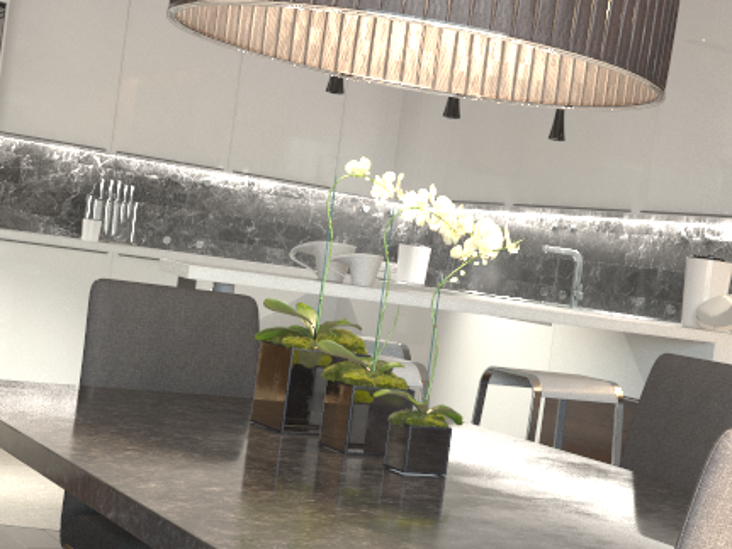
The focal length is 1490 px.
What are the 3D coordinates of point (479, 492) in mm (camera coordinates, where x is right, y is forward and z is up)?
(164, 2223, -321)

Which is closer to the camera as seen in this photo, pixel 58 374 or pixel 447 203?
pixel 447 203

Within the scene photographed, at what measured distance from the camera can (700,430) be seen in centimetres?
313

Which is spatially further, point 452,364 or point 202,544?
point 452,364

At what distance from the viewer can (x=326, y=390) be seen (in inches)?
102

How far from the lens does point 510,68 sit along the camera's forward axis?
97.6 inches

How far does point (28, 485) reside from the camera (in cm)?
649

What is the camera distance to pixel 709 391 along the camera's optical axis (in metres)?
3.15

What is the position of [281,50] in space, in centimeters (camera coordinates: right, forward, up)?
(-14, 273, 39)

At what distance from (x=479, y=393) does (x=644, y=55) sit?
9.12 ft

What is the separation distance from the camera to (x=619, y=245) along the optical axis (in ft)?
24.0

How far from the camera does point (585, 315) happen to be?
17.3 feet

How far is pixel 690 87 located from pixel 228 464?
458 centimetres

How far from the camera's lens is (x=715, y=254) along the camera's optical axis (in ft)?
21.7

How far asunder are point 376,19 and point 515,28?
8.1 inches

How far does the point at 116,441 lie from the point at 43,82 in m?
6.02

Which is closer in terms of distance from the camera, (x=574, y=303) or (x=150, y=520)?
(x=150, y=520)

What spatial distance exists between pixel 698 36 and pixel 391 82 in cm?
380

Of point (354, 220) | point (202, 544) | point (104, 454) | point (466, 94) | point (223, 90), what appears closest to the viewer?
point (202, 544)

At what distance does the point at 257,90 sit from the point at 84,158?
0.97 metres

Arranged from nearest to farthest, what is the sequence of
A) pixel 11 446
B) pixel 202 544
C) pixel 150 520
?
pixel 202 544, pixel 150 520, pixel 11 446

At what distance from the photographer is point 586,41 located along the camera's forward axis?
2189 mm

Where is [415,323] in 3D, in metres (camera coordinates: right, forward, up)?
(0.25, 7.69, -0.25)
